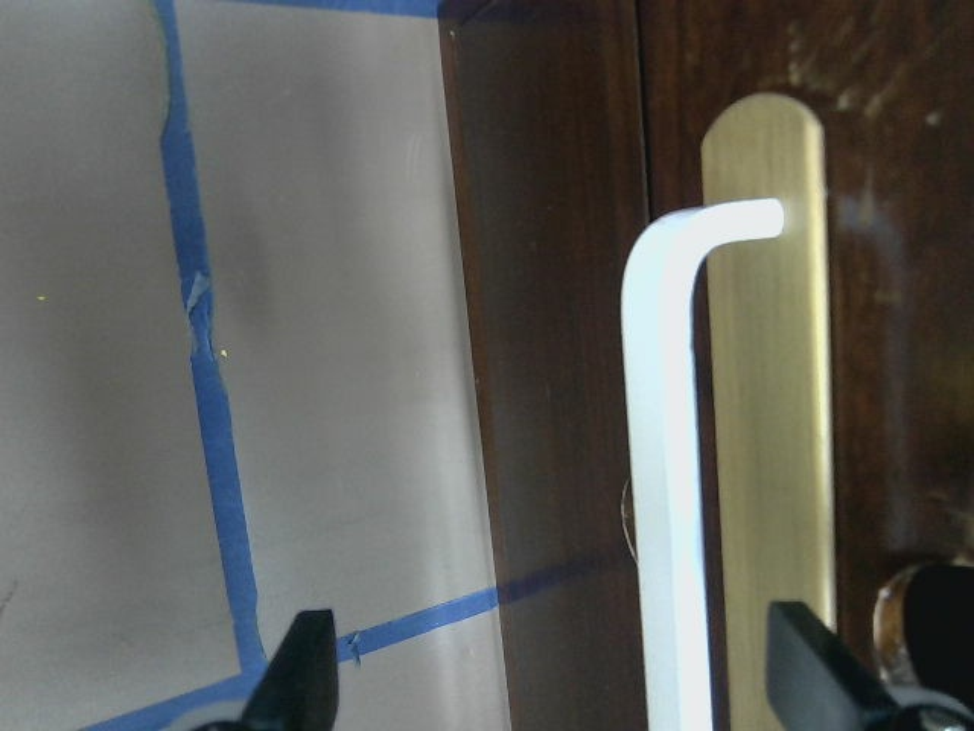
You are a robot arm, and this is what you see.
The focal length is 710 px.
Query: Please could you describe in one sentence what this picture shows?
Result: A pale, bent bar handle on a gold-coloured backing plate is fixed to a dark brown surface, next to a light grey surface marked with blue tape, with dark gripper fingers at the bottom edge.
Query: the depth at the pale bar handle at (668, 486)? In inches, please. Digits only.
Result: 5.3
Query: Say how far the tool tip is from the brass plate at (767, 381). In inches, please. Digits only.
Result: 2.8
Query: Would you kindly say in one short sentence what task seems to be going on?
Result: The gripper seems to be approaching a handle, perhaps to pull it open.
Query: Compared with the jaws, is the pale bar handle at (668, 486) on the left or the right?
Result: right
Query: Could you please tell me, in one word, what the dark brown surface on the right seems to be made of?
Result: Wood
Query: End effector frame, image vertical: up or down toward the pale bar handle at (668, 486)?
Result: up
